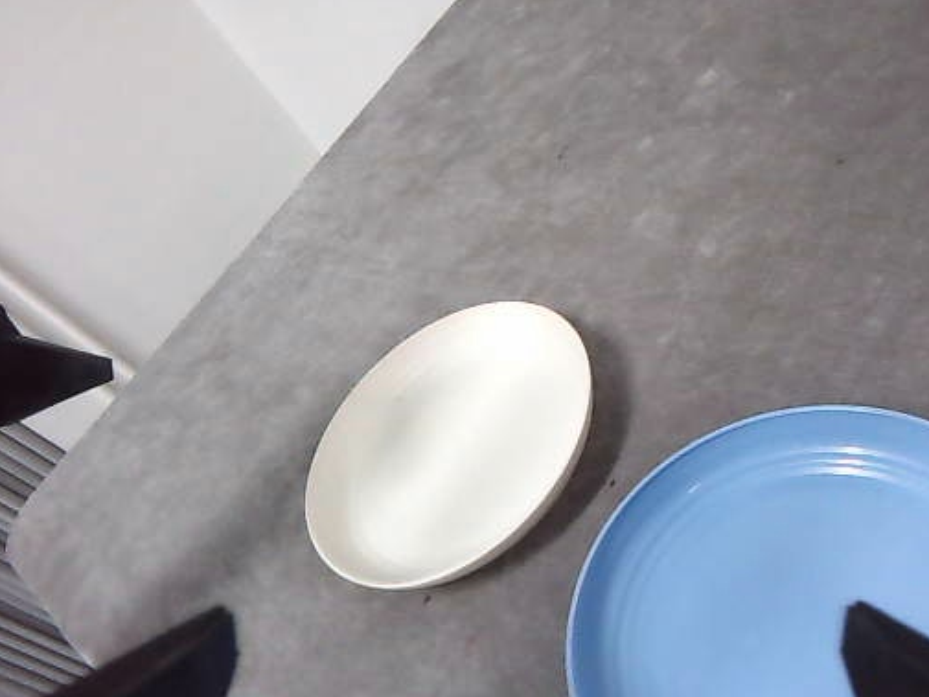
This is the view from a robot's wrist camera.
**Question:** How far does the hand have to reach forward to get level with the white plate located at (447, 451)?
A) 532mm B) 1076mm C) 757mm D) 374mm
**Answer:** D

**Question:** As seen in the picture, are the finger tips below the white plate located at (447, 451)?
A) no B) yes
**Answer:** B

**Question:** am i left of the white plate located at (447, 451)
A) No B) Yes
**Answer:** A

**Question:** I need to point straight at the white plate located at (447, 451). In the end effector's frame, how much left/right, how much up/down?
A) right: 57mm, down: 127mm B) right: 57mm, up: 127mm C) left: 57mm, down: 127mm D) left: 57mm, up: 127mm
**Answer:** C

